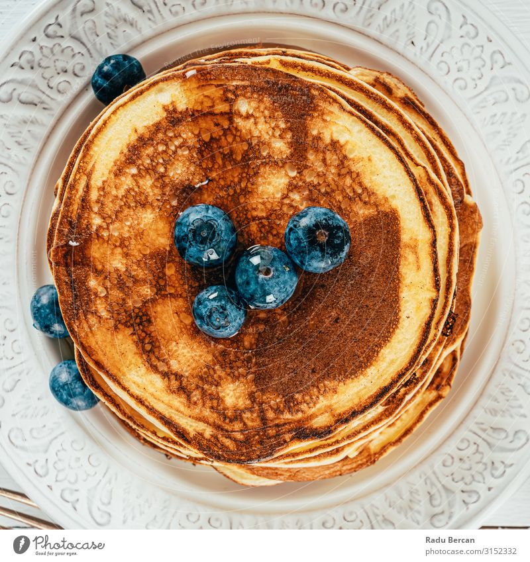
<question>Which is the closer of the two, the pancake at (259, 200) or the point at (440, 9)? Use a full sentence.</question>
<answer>Of the pancake at (259, 200) and the point at (440, 9), the one in front from the camera's view is the pancake at (259, 200).</answer>
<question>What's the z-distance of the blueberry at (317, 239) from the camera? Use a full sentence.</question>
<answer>The blueberry at (317, 239) lies at roughly 151mm from the camera.</answer>
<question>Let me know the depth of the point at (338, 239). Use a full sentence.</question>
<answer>The picture puts the point at (338, 239) at a depth of 152mm.</answer>
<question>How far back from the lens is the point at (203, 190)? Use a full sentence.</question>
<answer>From the viewpoint of this photo, the point at (203, 190) is 168mm away.</answer>
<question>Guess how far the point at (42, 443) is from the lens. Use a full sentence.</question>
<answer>The distance between the lens and the point at (42, 443) is 205mm.</answer>
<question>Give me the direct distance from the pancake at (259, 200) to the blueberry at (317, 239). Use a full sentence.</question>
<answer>In the real scene, the pancake at (259, 200) and the blueberry at (317, 239) are separated by 25mm, point to point.</answer>
